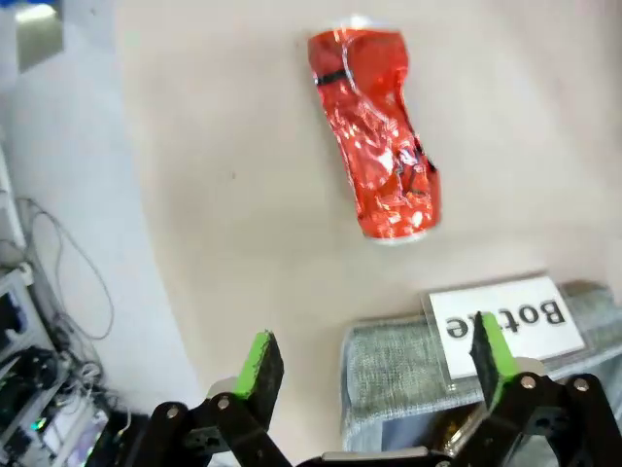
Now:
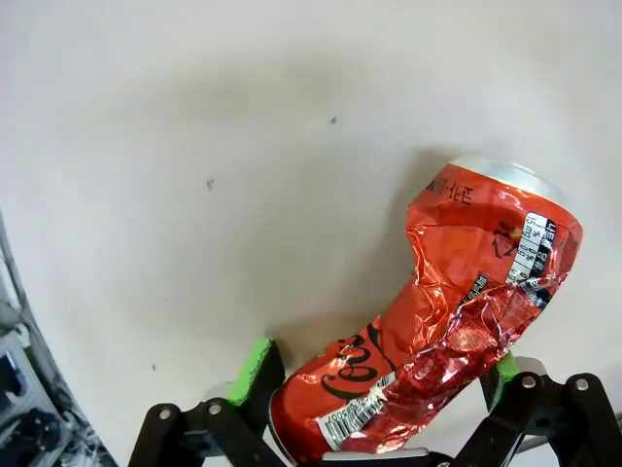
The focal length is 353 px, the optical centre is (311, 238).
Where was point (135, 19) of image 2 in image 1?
out of view
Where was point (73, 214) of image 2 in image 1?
[189, 66]
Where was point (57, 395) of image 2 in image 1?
[55, 334]
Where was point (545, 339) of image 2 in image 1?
[508, 179]
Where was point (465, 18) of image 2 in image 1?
out of view
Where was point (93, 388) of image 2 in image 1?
[167, 212]
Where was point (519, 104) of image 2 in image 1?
[481, 23]
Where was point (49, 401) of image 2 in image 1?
[47, 339]
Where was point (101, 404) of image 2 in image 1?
[170, 227]
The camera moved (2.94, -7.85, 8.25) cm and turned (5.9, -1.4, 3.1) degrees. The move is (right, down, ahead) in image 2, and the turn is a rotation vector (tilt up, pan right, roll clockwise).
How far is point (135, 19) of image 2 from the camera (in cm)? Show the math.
In image 1: out of view, so can't triangulate
Depth by eye ≈ 11.3 cm
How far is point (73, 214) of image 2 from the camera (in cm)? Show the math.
In image 1: (189, 66)
Lens distortion: too large to triangulate
Depth by eye ≈ 14.0 cm
